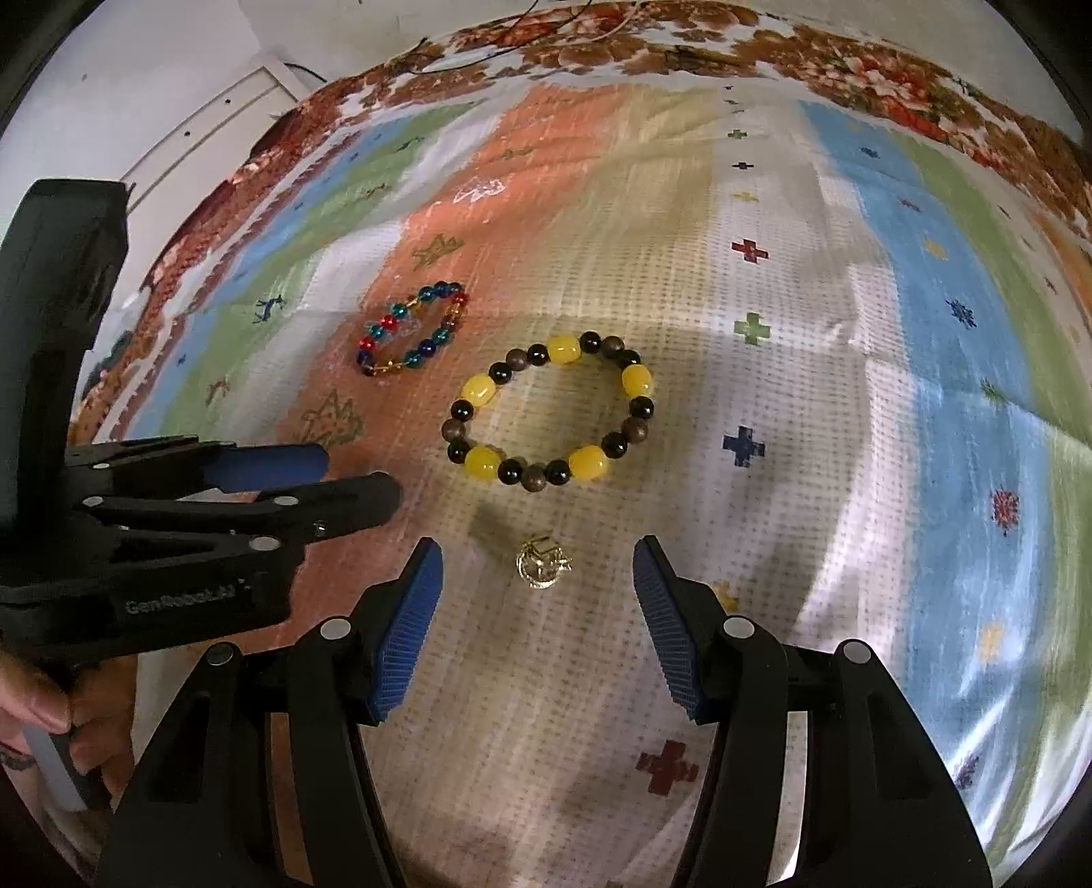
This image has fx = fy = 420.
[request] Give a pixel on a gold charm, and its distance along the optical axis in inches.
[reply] (x=538, y=564), 5.6 inches
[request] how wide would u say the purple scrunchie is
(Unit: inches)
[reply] Not in this picture
